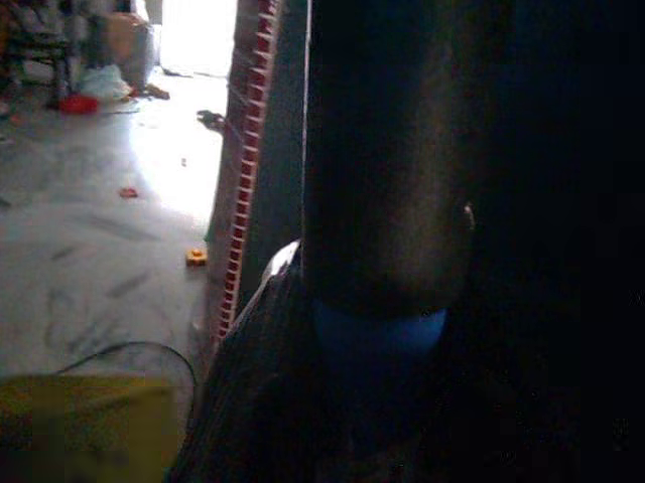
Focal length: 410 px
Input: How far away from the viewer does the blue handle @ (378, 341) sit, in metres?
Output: About 0.066 m.
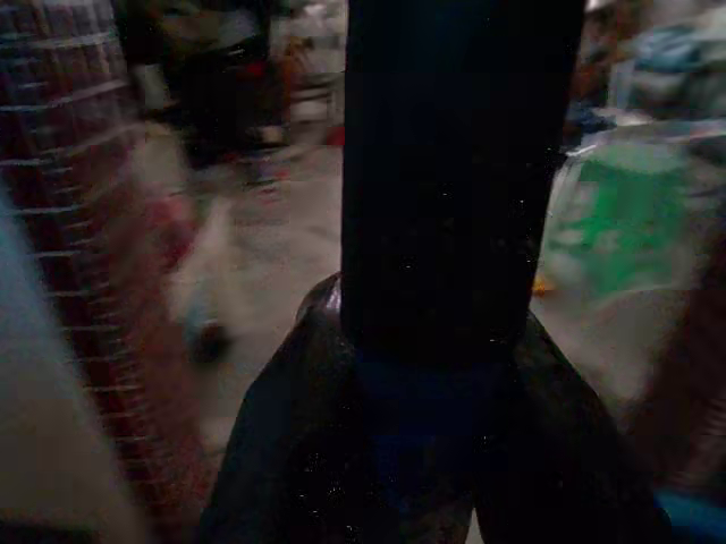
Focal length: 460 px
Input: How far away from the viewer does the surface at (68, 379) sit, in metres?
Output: About 0.577 m.
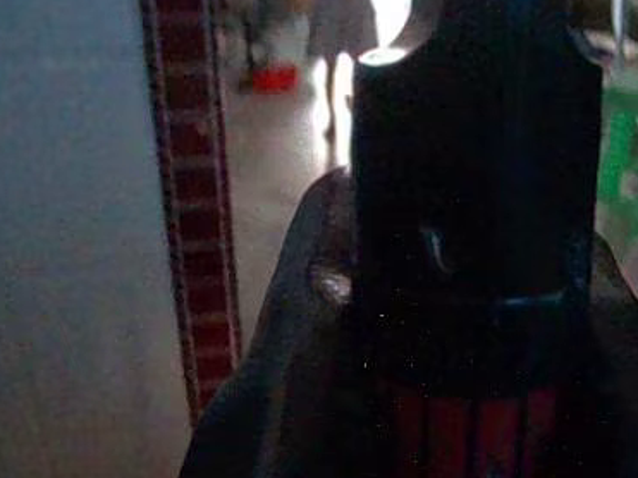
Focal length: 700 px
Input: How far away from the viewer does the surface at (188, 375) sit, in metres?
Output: About 0.847 m.
